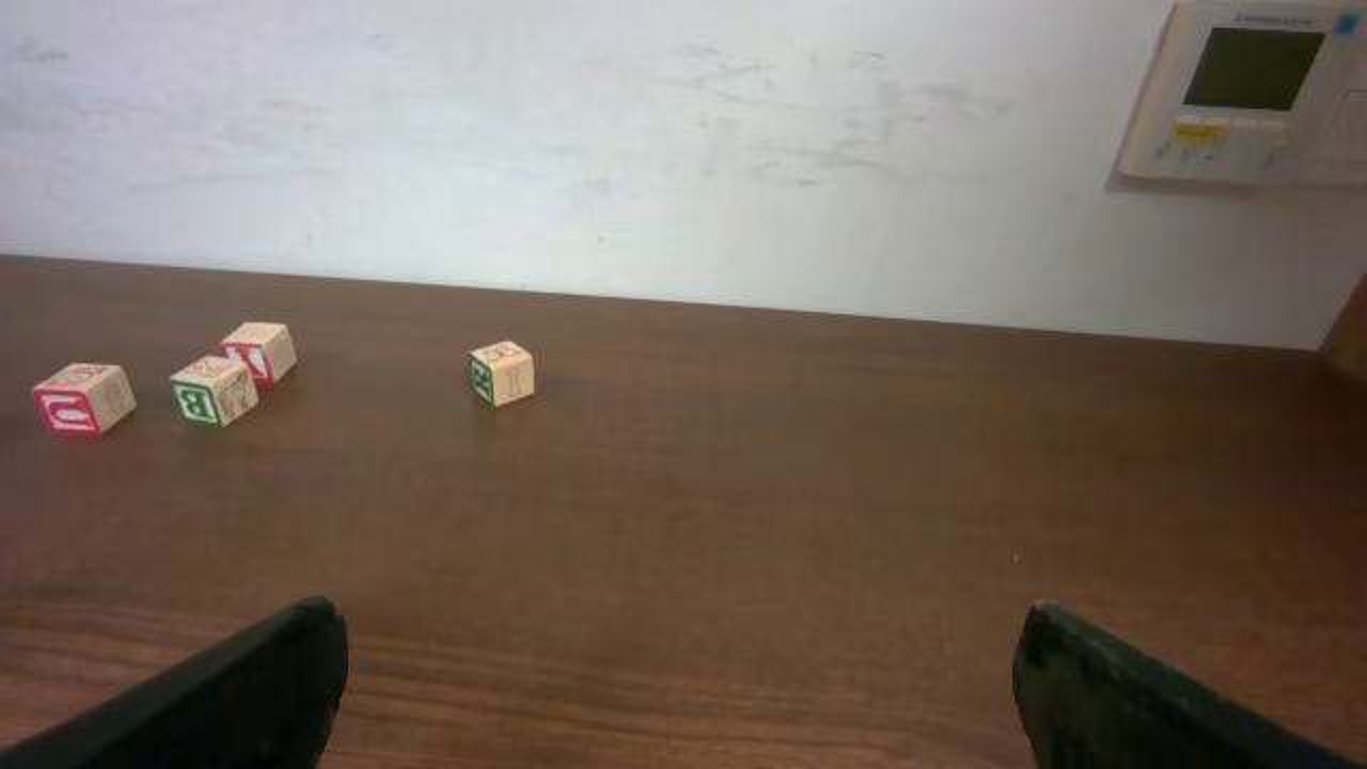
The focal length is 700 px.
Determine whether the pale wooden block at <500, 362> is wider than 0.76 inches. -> yes
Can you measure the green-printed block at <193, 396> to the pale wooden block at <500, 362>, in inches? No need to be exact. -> 7 inches
